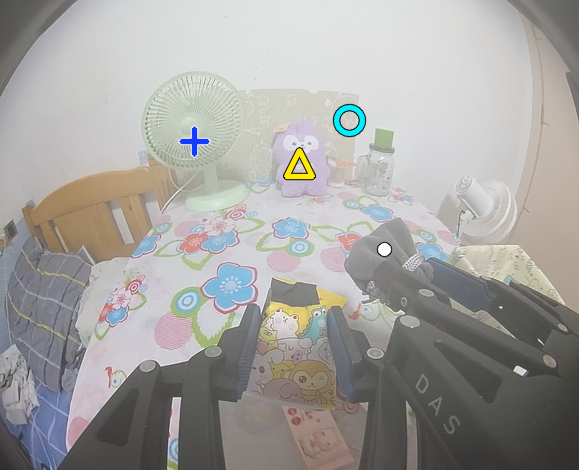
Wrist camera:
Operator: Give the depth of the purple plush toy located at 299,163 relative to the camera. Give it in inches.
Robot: ~20.5 inches
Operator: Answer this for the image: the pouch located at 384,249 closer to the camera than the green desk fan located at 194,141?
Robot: yes
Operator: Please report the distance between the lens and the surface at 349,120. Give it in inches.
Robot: ~22.5 inches
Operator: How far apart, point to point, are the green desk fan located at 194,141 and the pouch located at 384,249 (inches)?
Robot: ~15.7 inches
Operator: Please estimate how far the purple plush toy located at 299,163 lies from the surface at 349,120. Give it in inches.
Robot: ~9.5 inches
